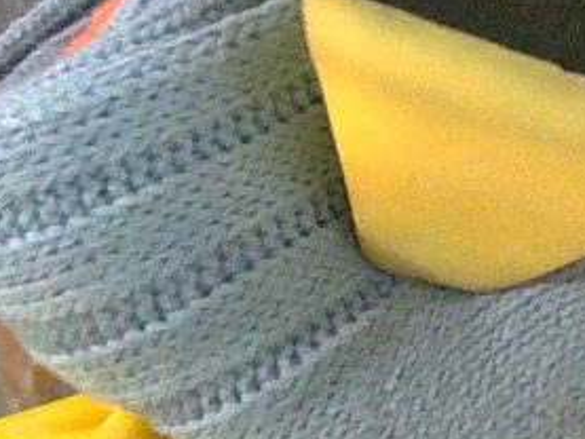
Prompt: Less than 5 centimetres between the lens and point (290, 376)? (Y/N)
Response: N.

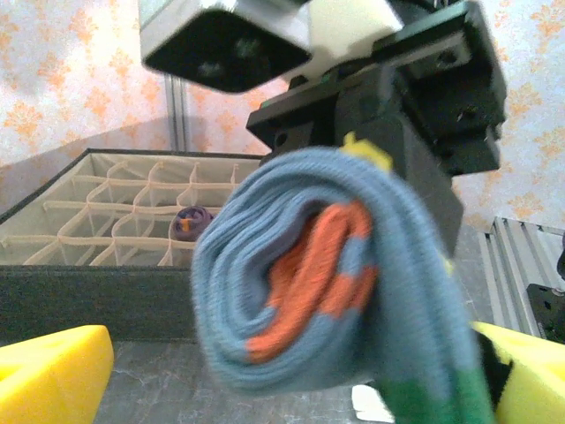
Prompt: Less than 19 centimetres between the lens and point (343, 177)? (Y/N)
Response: Y.

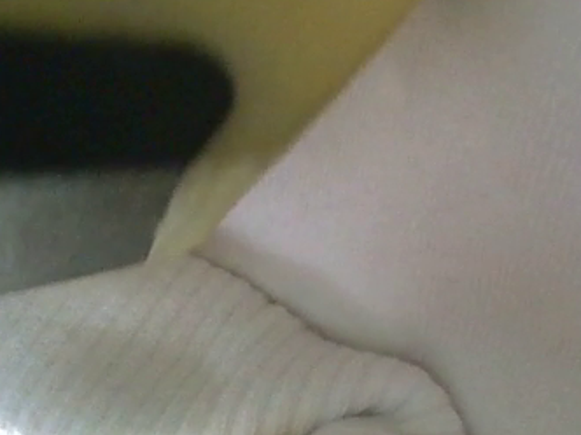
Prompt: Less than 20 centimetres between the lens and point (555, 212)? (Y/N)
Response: Y.

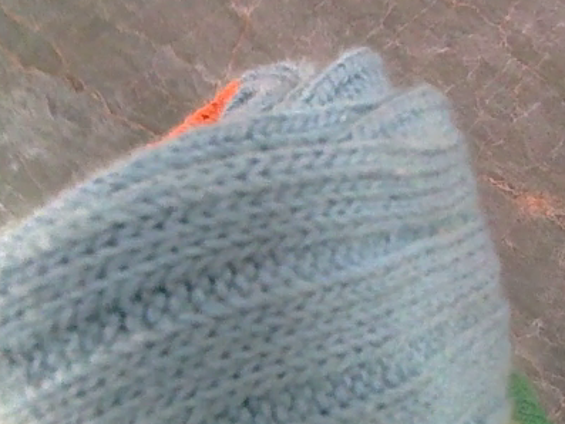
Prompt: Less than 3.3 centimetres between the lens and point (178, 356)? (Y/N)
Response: N.

